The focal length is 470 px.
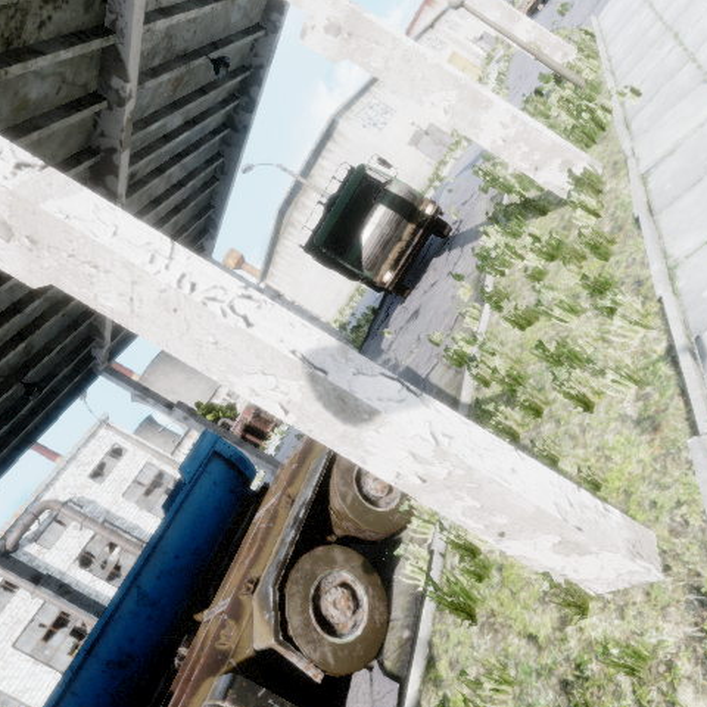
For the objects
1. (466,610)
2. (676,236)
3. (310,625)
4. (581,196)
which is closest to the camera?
(466,610)

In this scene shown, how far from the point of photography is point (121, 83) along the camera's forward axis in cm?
826

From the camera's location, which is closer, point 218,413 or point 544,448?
point 544,448

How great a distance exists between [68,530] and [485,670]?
31.6 meters

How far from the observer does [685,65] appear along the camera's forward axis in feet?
21.3

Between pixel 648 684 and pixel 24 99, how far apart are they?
9988 millimetres

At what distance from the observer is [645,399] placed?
3.83m

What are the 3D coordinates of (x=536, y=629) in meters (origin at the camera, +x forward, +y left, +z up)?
(3.56, -1.31, -1.99)

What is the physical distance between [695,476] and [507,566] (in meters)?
1.74

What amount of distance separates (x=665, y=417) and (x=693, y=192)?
260cm

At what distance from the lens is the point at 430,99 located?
7016 millimetres

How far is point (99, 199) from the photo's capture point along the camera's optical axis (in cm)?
262

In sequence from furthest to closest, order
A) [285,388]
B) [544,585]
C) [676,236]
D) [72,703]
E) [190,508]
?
[190,508] > [72,703] > [676,236] > [544,585] > [285,388]

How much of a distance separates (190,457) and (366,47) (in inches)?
336

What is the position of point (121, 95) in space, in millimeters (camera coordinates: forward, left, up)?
(8416, 4353, 4844)

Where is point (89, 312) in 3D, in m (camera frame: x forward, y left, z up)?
(13.33, 7.78, 1.21)

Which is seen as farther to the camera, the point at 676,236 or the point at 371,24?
the point at 371,24

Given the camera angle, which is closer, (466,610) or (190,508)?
(466,610)

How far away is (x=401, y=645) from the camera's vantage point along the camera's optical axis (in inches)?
197

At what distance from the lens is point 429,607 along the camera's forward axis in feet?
15.7

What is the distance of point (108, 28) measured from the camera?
7.63m

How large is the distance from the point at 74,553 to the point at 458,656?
30562 mm

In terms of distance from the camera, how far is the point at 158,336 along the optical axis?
9.42 ft
